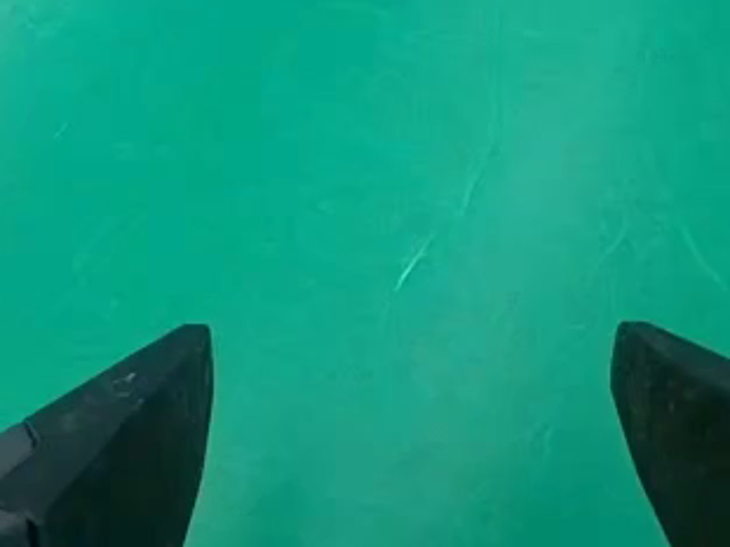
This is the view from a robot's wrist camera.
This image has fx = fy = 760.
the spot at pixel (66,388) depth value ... 6.0 in.
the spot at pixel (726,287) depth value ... 6.1 in.
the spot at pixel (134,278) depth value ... 6.4 in.
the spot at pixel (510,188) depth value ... 6.6 in.
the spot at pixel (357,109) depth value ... 7.0 in.
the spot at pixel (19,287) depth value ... 6.4 in.
